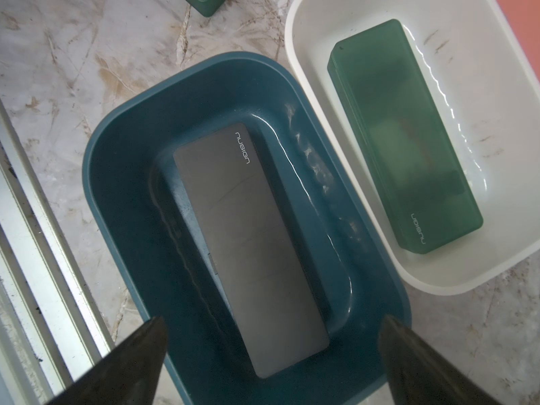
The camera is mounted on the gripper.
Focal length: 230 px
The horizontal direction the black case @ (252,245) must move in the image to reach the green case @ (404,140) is right.
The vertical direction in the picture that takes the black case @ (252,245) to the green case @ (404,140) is up.
